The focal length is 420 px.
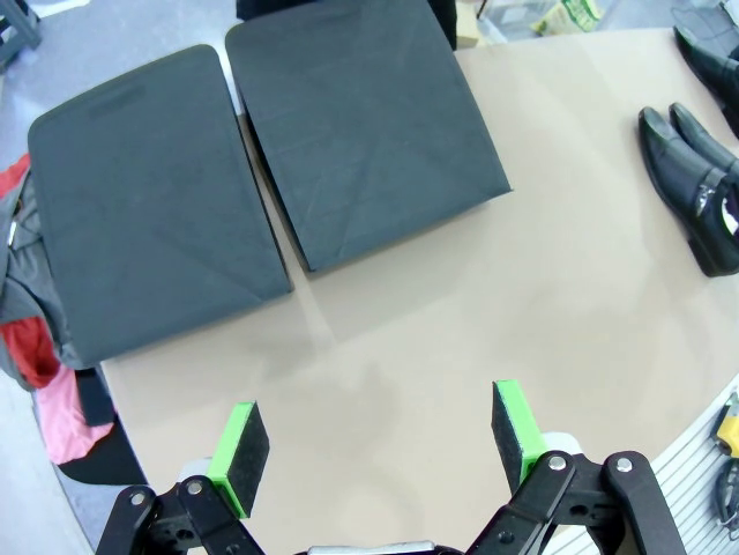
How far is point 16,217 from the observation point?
17.62 inches

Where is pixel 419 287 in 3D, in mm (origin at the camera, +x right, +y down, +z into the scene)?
(49, 3, 431)

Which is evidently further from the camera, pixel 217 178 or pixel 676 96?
pixel 676 96

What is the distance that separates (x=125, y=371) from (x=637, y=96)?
2.642 feet

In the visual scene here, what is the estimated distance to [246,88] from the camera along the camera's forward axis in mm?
339

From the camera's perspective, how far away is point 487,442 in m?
0.406

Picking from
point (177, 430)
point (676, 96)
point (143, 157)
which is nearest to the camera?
point (143, 157)

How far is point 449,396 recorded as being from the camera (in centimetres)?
41.2

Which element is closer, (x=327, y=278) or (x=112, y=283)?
(x=112, y=283)

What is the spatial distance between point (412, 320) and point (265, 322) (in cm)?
14.9

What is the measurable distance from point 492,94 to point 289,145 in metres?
0.296

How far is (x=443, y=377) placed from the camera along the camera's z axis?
41.5 centimetres

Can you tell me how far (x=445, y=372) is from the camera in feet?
1.366

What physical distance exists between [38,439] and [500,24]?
2.549 m

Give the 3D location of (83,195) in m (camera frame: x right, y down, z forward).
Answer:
(-0.261, -0.080, 0.311)

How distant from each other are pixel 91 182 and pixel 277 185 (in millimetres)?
176

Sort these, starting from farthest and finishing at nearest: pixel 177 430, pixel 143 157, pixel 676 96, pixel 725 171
pixel 676 96
pixel 725 171
pixel 177 430
pixel 143 157

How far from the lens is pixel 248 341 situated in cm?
40.1

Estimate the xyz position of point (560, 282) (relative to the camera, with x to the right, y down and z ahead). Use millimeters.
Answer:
(217, -2, 450)

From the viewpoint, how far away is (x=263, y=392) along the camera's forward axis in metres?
0.393

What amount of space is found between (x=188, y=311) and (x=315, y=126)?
0.197m

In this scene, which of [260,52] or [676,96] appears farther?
[676,96]

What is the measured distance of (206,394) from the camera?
0.386 meters
